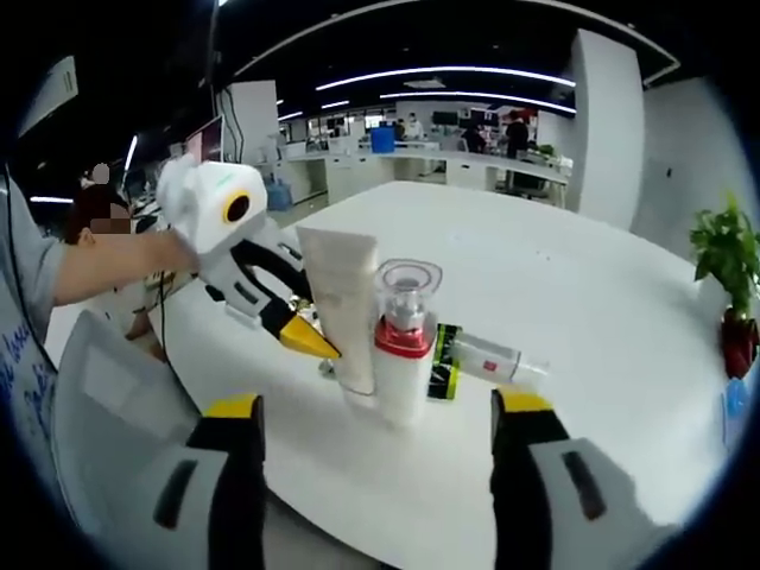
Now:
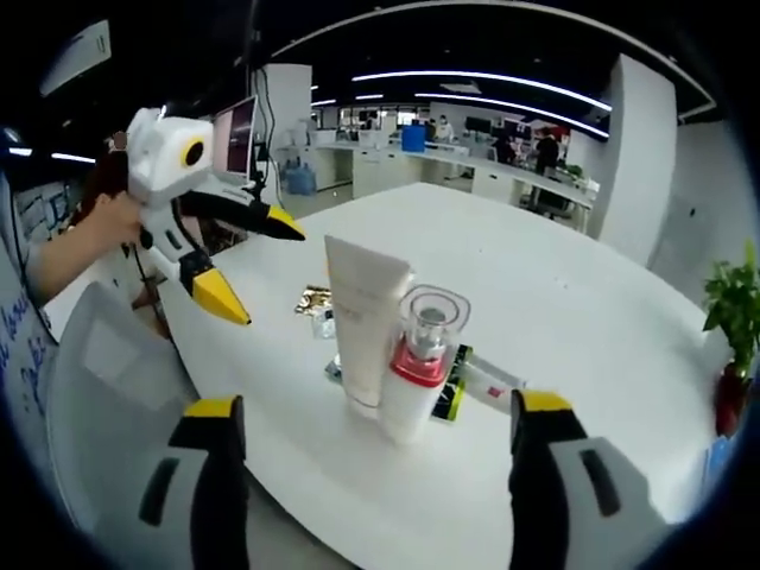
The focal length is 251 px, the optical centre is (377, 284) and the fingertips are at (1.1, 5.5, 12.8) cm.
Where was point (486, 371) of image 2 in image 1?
[478, 346]
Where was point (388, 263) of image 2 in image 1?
[355, 240]
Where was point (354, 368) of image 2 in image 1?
[344, 357]
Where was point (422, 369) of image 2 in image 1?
[406, 341]
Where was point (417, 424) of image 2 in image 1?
[414, 405]
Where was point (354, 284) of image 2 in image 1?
[326, 267]
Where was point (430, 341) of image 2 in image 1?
[408, 309]
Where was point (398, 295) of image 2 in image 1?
[370, 269]
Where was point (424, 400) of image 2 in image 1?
[415, 376]
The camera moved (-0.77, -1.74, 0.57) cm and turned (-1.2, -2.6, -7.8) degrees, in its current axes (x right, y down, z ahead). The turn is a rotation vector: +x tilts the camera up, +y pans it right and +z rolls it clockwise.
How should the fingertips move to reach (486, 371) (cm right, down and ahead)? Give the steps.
In image 1: (478, 346)
Lens distortion: too large to triangulate
Depth by eye ~ 25.3 cm
Right of the camera ~ 12.3 cm
Down from the camera ~ 9.9 cm
From the fingertips = (right, down, depth) - fingertips = (12.3, 9.9, 25.3) - (1.1, 5.5, 12.8) = (11.2, 4.4, 12.5) cm
If I closed now, would that point be between the fingertips? no
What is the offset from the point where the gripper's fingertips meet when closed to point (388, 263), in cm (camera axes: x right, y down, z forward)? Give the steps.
In image 1: (355, 240)
Lens distortion: small
Without the rotation = (355, 240) rotated by (1.2, 2.6, 7.8) degrees = (373, 233)
Parallax in y = 233 - 263 = -30 px
Pixels from centre = 233 - 284 = -51 px
Depth = (focal length * move down - pixels from centre * move ahead) / parallax = (251 * (-1.74) - (-51) * 0.57) / (-30) = (-436.74 - (-29.07)) / (-30) = -407.67 / (-30) = 13.6 cm
Right of the camera = (x - centre x) * depth / focal length = (388 - 377) * 13.6 / 251 = 0.6 cm
Down from the camera = (y - centre y) * depth / focal length = (263 - 284) * 13.6 / 251 = -1.1 cm
From the fingertips = (right, down, depth) - fingertips = (0.6, -1.1, 13.6) - (1.1, 5.5, 12.8) = (-0.5, -6.6, 0.8) cm
If I closed now, would that point be between the fingertips? no
